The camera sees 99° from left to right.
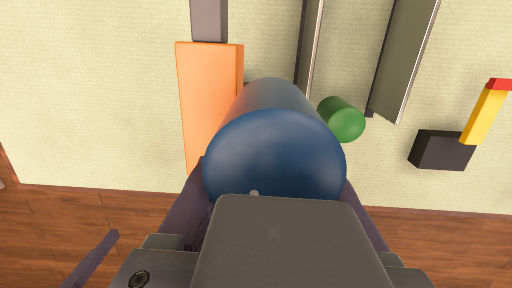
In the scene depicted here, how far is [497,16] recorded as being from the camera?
0.344 metres

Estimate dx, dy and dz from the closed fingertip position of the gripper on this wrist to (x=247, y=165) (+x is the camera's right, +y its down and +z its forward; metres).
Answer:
(-0.013, 0.007, -0.083)

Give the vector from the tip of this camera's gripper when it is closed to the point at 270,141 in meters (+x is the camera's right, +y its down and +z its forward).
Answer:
(-0.004, -0.002, -0.088)

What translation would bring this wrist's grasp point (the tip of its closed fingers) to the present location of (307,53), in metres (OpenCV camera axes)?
(0.066, -0.133, 0.149)

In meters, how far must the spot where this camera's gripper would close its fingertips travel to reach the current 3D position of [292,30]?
0.278

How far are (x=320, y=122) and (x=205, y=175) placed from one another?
1.98 inches

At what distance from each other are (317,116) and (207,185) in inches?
2.12

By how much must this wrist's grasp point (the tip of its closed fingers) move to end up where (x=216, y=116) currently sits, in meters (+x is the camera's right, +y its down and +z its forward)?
(-0.043, -0.025, 0.017)

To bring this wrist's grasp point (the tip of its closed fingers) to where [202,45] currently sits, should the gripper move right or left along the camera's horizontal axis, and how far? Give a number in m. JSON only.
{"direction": "left", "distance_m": 0.049}

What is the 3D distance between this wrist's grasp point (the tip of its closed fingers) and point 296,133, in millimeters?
90

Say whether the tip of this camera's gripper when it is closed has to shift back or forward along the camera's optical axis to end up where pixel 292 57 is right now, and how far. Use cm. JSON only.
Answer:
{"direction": "forward", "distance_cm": 21.3}

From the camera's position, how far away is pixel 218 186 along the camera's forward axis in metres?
0.090

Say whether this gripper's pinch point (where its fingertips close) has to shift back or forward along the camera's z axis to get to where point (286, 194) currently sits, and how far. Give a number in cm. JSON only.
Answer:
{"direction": "back", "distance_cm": 7.8}

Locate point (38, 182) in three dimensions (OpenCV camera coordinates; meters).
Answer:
(-0.517, 0.091, 0.517)

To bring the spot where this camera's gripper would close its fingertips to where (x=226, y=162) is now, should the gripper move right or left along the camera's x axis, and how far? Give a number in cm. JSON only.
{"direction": "left", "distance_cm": 2.1}

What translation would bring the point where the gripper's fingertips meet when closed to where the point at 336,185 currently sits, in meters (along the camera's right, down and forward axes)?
(0.023, 0.015, -0.081)

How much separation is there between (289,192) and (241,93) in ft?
0.232

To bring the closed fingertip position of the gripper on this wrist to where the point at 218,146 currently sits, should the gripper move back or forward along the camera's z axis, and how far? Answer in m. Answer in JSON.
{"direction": "back", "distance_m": 0.086}

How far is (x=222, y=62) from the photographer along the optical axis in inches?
6.57

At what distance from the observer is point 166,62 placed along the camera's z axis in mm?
393
